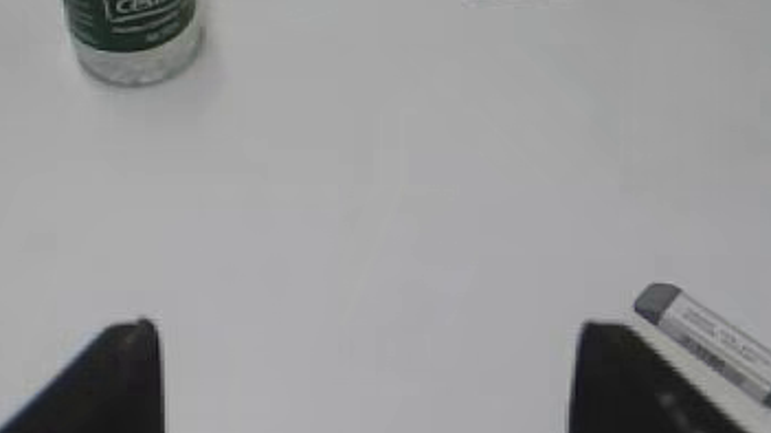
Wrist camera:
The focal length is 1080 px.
Q1. What's the range from the camera to the grey-and-white eraser? Answer in centimeters.
A1. 40.7 cm

Q2. Need the left-right offset of the grey-and-white eraser wrt the fingertips. Answer in centimeters.
A2. 14.0 cm right

